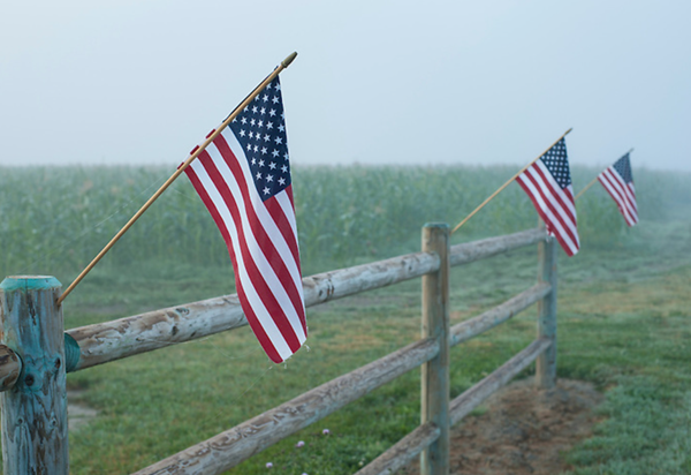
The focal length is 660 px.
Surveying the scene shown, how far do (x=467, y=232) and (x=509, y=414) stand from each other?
11243mm

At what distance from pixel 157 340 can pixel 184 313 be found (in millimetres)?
147

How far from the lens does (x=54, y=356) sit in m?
1.77

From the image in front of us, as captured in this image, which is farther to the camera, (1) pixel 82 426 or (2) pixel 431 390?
(1) pixel 82 426

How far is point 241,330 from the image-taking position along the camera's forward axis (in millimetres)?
8711

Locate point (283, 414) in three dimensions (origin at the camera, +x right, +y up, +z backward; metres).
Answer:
(-0.25, -0.72, -2.72)

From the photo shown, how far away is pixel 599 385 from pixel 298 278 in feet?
15.5

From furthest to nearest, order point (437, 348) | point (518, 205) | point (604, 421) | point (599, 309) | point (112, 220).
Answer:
point (518, 205) > point (112, 220) > point (599, 309) > point (604, 421) > point (437, 348)

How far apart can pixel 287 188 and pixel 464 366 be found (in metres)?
5.03

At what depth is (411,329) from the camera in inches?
339

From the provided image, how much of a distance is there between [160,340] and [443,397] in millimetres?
2248

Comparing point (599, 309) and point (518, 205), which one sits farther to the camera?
point (518, 205)

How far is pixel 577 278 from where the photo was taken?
12.5 m

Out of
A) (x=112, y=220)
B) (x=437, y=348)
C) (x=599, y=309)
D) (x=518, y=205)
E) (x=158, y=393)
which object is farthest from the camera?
(x=518, y=205)

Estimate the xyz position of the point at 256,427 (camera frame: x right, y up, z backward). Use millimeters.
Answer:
(-347, -736, -2578)

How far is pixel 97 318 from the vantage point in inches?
350

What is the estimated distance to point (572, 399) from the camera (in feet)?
19.1

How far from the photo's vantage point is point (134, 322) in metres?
2.04

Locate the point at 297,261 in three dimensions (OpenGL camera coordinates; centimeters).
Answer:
(-16, -8, -221)

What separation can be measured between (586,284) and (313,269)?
16.3 ft

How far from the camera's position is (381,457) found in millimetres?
3494

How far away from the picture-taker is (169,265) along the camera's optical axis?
1231 centimetres

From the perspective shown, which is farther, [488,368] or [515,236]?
[488,368]
